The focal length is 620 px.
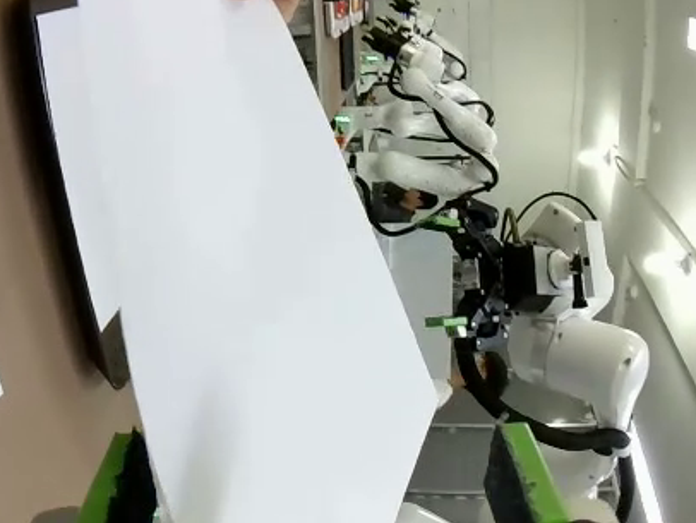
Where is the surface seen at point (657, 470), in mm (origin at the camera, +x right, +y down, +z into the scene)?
(1898, 1269, 3304)

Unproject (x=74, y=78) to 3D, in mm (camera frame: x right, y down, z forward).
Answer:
(-237, -161, 488)

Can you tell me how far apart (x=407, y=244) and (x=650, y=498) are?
7.776 feet

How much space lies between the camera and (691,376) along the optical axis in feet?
9.927

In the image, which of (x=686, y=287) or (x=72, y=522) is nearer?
(x=72, y=522)

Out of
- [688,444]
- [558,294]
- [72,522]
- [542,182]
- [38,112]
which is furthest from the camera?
[542,182]

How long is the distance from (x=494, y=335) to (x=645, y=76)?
379.8cm

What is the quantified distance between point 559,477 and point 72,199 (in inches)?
28.15

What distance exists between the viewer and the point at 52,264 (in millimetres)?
483

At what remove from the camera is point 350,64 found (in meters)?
2.504

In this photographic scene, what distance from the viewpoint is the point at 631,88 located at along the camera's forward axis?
4033mm

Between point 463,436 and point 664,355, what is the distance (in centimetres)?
166.2

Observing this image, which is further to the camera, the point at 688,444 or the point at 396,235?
the point at 688,444

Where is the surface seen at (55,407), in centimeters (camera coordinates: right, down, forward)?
(-25.4, 12.9, 48.9)

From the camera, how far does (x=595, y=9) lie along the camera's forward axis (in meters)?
4.541

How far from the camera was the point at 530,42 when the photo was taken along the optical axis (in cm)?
487.4

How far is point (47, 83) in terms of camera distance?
0.444m

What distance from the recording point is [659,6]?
11.117 ft

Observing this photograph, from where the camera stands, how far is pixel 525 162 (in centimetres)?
531.3

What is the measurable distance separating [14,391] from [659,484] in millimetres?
3757

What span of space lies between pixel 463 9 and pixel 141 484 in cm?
525.7

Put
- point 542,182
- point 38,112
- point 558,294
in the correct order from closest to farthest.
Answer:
point 38,112
point 558,294
point 542,182

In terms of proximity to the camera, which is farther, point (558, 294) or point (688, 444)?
point (688, 444)
